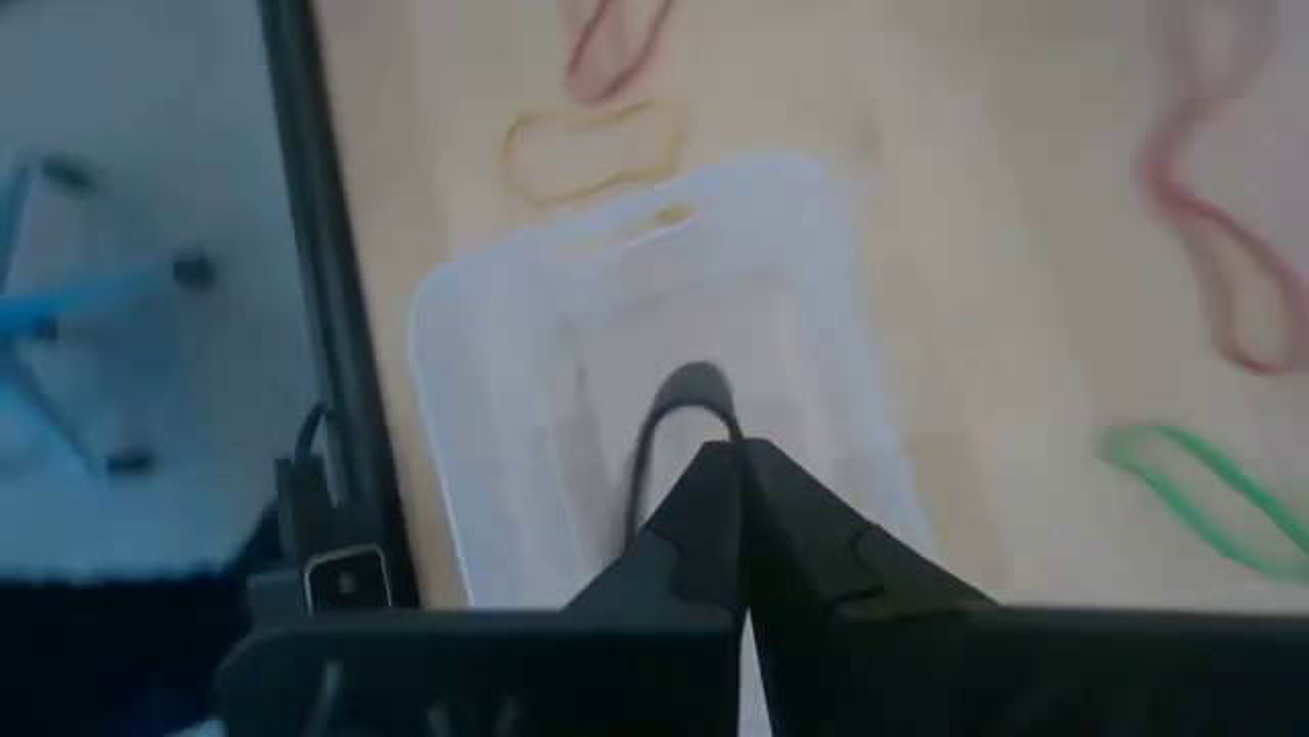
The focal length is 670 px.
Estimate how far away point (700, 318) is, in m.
0.268
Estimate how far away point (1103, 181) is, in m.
0.247
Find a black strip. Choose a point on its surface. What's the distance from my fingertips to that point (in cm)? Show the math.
Where the fingertips would meet: at (717, 480), depth ≈ 10.9 cm
Black strip: at (324, 244), depth ≈ 29.6 cm
Ahead = object depth − fingertip depth = 29.6 − 10.9 = 18.7 cm
Right of the fingertips ≈ -15.7 cm
Down from the fingertips ≈ -7.3 cm
Straight-line distance = √(ahead² + right² + down²) = √(18.7² + (-15.7)² + (-7.3)²) = 25.5 cm
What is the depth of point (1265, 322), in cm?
23.4
